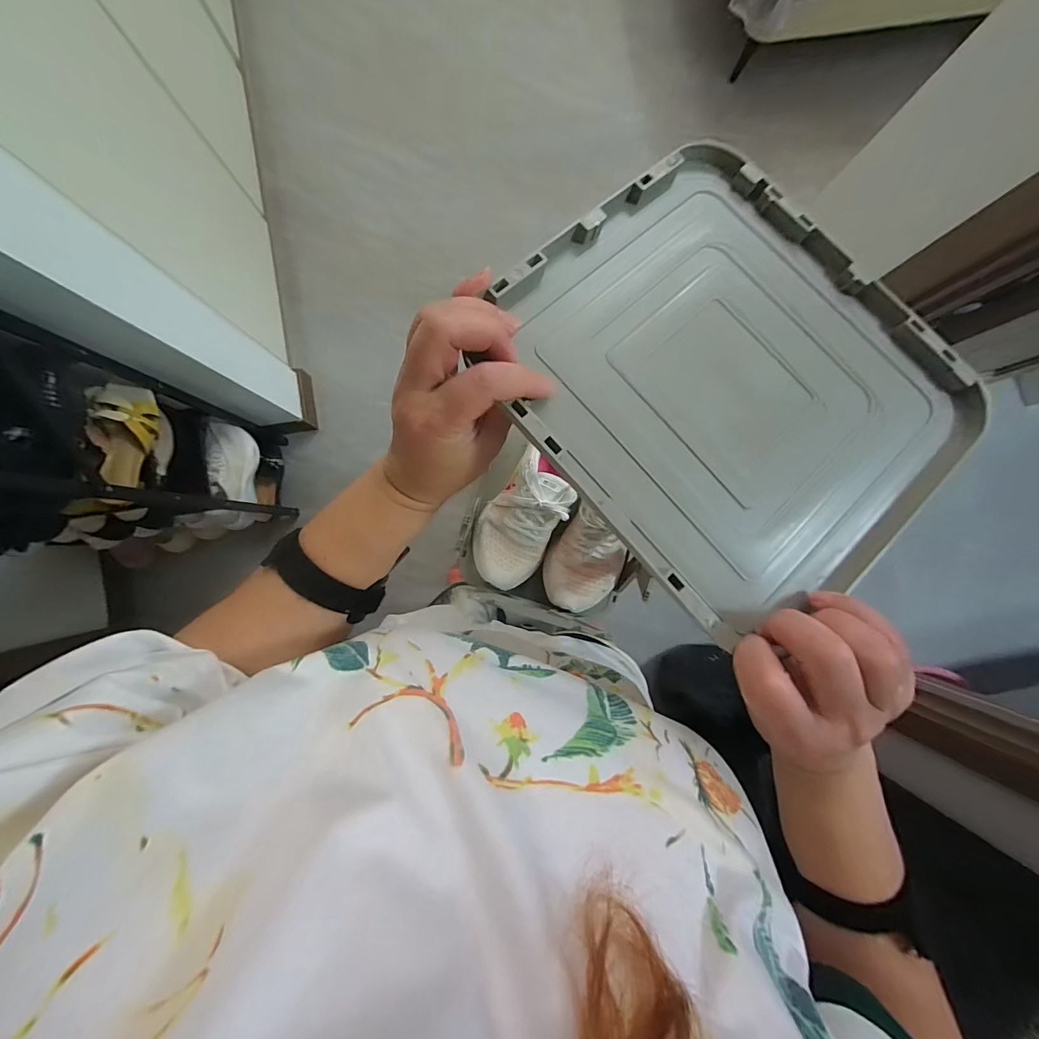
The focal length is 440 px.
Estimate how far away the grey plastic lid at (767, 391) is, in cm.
25.9
